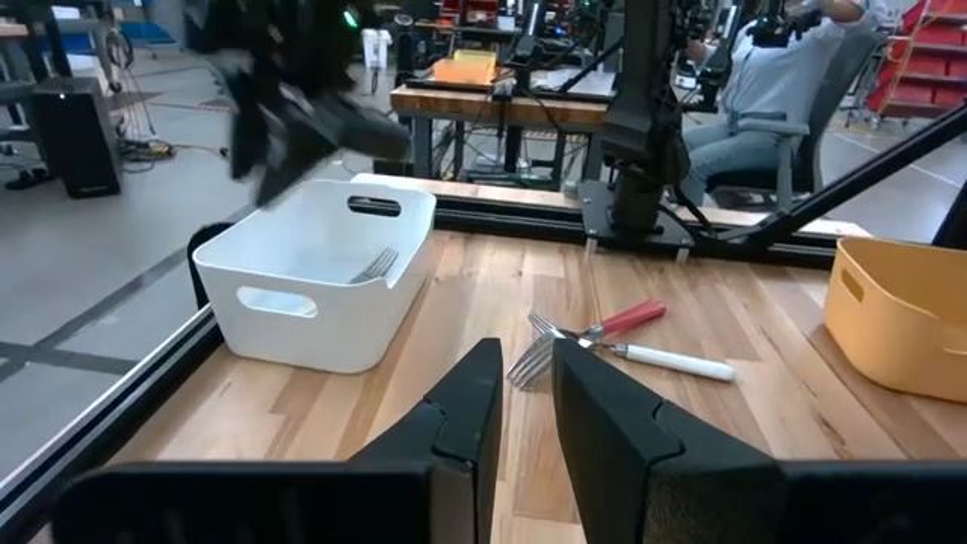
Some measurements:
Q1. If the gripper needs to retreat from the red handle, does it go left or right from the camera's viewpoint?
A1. left

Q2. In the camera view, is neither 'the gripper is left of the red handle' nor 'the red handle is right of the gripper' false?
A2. yes

